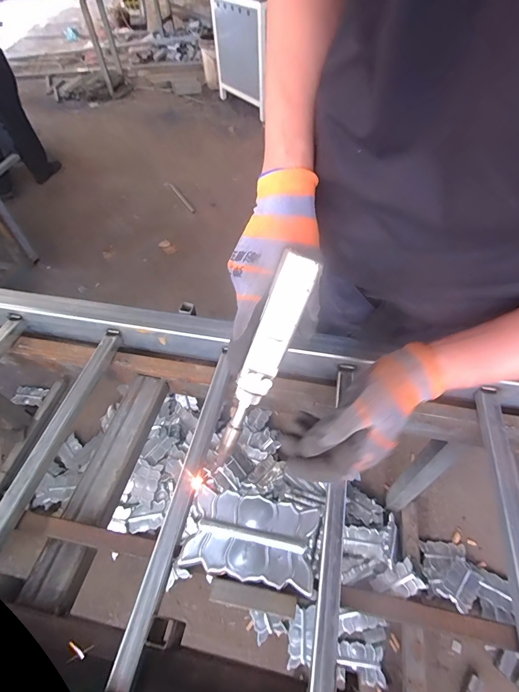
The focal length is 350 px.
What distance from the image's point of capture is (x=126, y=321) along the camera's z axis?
1.661 ft

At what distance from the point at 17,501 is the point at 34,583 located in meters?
0.09

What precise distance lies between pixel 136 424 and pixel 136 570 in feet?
2.97

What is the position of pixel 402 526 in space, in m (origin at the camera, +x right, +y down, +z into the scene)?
(0.452, 0.573, 1.087)

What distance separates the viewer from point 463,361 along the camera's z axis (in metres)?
0.32

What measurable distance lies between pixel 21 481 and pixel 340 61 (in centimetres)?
52.2

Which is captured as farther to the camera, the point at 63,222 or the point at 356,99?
the point at 63,222

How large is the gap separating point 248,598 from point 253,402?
0.18 meters

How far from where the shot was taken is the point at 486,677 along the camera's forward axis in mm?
917

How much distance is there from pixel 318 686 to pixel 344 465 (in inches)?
6.98

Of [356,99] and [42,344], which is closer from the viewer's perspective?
[356,99]

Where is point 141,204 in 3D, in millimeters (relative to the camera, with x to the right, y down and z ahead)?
(-802, -962, 2382)

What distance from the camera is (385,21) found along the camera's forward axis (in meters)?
0.20

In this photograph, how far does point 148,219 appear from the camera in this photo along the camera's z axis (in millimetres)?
2291

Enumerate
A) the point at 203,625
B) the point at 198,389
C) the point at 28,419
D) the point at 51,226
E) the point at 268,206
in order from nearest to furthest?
the point at 268,206, the point at 198,389, the point at 203,625, the point at 28,419, the point at 51,226

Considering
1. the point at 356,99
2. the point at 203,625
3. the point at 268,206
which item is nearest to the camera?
the point at 356,99

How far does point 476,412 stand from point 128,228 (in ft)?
7.35

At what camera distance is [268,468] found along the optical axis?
44.54 inches

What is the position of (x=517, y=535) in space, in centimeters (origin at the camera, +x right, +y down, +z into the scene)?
(26.3, 19.4, 35.0)

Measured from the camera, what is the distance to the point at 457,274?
1.004ft

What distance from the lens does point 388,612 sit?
1.094 feet

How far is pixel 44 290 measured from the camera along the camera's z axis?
170.7 cm

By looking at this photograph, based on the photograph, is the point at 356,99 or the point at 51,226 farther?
the point at 51,226
